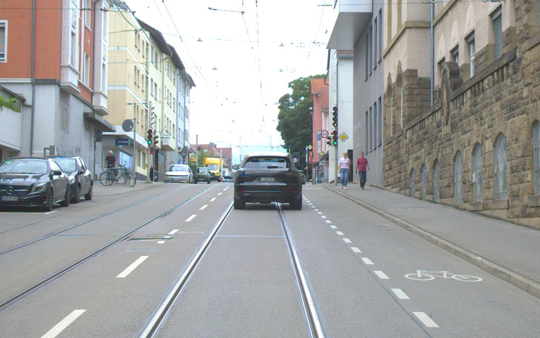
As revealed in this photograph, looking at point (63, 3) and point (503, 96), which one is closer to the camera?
point (503, 96)

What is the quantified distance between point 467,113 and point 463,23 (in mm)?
7916

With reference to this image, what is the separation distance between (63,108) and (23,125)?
2.44 metres

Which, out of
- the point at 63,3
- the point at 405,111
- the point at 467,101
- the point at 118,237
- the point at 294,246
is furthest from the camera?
the point at 63,3

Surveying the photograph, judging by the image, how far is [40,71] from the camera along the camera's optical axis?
51.3m

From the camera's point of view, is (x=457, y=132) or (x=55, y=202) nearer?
(x=55, y=202)

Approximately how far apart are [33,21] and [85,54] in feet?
12.3

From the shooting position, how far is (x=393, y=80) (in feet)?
165

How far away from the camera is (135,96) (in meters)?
78.9

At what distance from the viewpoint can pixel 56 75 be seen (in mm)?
51311

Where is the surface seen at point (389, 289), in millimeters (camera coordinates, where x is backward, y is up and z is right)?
(-13345, -1418, 1422)

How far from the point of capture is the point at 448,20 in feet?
136

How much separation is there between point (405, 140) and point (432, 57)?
168 inches

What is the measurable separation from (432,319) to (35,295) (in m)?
4.42

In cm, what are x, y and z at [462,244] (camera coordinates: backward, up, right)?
(-1918, -129, 328)

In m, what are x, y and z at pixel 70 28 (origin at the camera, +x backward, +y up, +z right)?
(-52.03, 6.44, -9.21)

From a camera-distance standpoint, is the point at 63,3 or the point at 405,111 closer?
the point at 405,111

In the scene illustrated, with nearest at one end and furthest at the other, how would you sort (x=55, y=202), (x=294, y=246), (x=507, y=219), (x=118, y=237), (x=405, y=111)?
(x=294, y=246)
(x=118, y=237)
(x=507, y=219)
(x=55, y=202)
(x=405, y=111)

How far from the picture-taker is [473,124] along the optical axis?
30391mm

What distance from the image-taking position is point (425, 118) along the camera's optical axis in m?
39.8

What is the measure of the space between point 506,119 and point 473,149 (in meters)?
4.35

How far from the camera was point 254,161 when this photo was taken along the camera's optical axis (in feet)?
104

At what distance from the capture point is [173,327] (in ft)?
33.6
